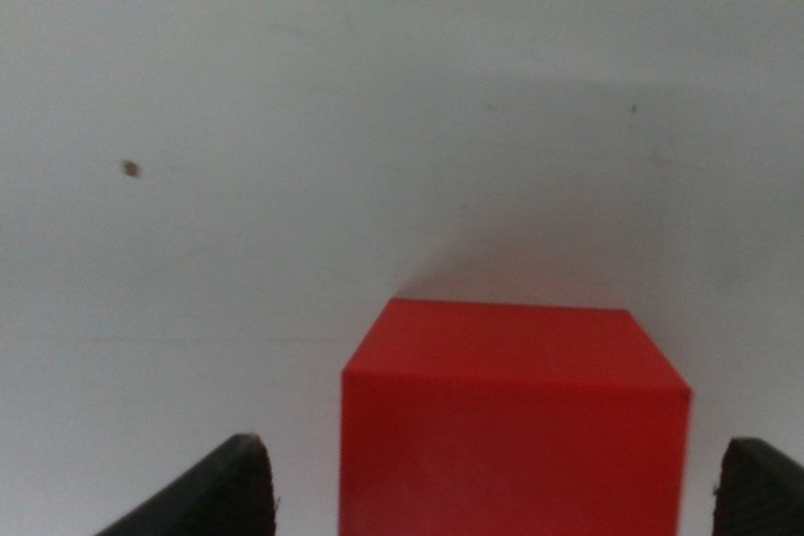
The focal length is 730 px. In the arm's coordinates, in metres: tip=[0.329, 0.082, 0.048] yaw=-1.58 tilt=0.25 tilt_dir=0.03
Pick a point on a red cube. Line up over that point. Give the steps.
Red cube: pixel (516, 401)
Going straight down, the gripper lands at: (488, 495)
Error right in the picture ≈ 0.003 m
Error up in the picture ≈ 0.021 m
Picture right, in the arm's axes = (cos(yaw), sin(yaw)) = (cos(-1.58), sin(-1.58)) = (-0.009, -1.000)
Picture up, in the arm's axes = (-sin(yaw), cos(yaw)) = (1.000, -0.009)
Move = error right · picture right + error up · picture up = 0.003 · (-0.009, -1.000) + 0.021 · (1.000, -0.009) = (0.021, -0.003) m
Target = tip + move = (0.329, 0.082) + (0.021, -0.003) = (0.350, 0.079) m
Distance to move = √(0.021² + (-0.003)²) = 0.021 m
Lined up before the move (within 0.02 m)? 0.021 ≥ 0.02, so no
